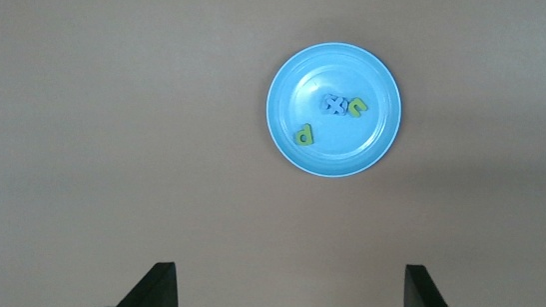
finger-to-small green foam letter near column 303, row 136 gap - 44.0 cm
finger-to-blue plate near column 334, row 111 gap - 44.2 cm
